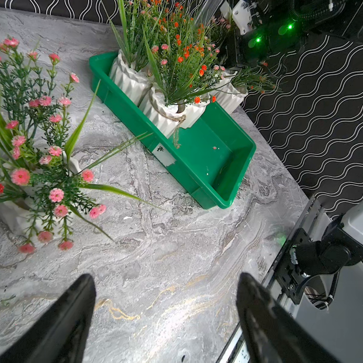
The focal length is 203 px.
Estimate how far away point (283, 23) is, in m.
0.382
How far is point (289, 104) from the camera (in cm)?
68.6
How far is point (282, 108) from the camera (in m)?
0.707
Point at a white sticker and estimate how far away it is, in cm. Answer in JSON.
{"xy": [164, 154], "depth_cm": 40.2}
